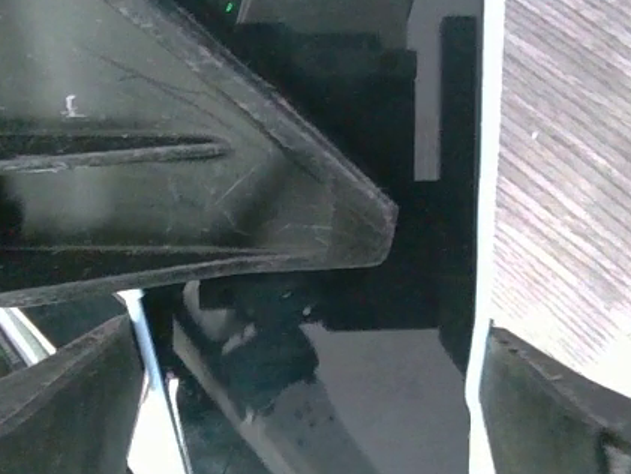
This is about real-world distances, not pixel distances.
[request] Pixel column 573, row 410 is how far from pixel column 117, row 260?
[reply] 3.1 inches
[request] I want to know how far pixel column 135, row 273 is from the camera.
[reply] 4.4 inches
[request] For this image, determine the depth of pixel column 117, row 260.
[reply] 4.5 inches
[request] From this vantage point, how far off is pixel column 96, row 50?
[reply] 4.0 inches
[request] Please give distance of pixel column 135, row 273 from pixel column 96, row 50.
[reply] 1.5 inches
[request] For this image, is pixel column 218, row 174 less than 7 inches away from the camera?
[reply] yes
